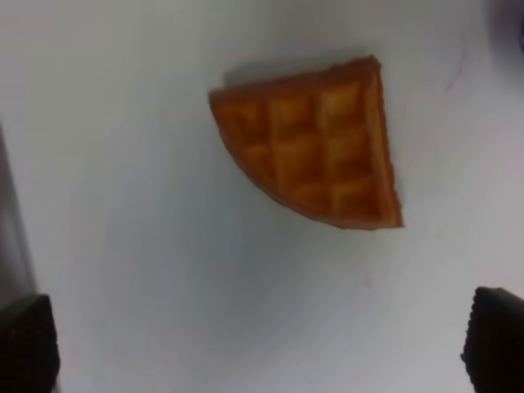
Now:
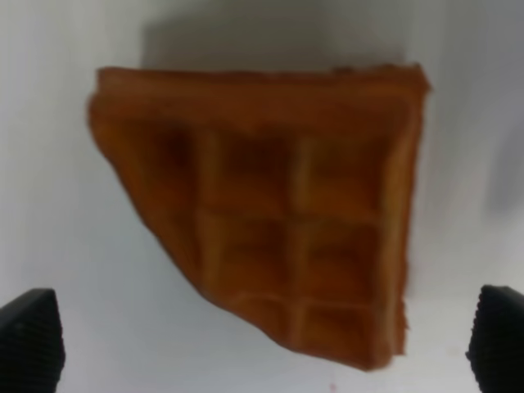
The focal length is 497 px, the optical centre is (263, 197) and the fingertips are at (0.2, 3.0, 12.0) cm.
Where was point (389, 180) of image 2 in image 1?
[367, 106]
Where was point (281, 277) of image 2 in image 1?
[320, 175]
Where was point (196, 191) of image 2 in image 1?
[269, 132]
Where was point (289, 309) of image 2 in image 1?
[327, 192]
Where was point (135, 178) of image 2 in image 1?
[236, 134]
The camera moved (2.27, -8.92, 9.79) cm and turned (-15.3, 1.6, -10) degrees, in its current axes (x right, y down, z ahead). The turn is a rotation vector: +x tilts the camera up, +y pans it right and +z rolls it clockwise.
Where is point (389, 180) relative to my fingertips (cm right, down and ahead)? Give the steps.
Same point in image 1: (367, 106)
Lens distortion: small
Without the rotation = (367, 106) rotated by (15.3, -1.6, 10) degrees = (388, -19)
Parallax in y = -19 - 180 = -199 px
Pixels from centre = -19 - 197 = -216 px
Depth = (focal length * move down - pixels from centre * move ahead) / parallax = (497 * (-8.92) - (-216) * 9.79) / (-199) = (-4433.24 - (-2114.64)) / (-199) = -2318.6 / (-199) = 11.7 cm
Right of the camera = (x - centre x) * depth / focal length = (389 - 263) * 11.7 / 497 = 3.0 cm
Down from the camera = (y - centre y) * depth / focal length = (180 - 197) * 11.7 / 497 = -0.4 cm
Offset = (right, down, depth) - fingertips = (3.0, -0.4, 11.7) - (0.2, 3.0, 12.0) = (2.8, -3.4, -0.3) cm
Would the fingertips close on that exact spot? no
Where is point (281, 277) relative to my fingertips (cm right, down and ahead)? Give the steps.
Same point in image 1: (320, 175)
Lens distortion: small
Without the rotation = (320, 175) rotated by (15.3, -1.6, 10) degrees = (323, 48)
Parallax in y = 48 - 277 = -229 px
Pixels from centre = 48 - 197 = -149 px
Depth = (focal length * move down - pixels from centre * move ahead) / parallax = (497 * (-8.92) - (-149) * 9.79) / (-229) = (-4433.24 - (-1458.71)) / (-229) = -2974.53 / (-229) = 13.0 cm
Right of the camera = (x - centre x) * depth / focal length = (281 - 263) * 13.0 / 497 = 0.5 cm
Down from the camera = (y - centre y) * depth / focal length = (277 - 197) * 13.0 / 497 = 2.1 cm
Offset = (right, down, depth) - fingertips = (0.5, 2.1, 13.0) - (0.2, 3.0, 12.0) = (0.3, -0.9, 1.0) cm
Would the fingertips close on that exact spot? maybe
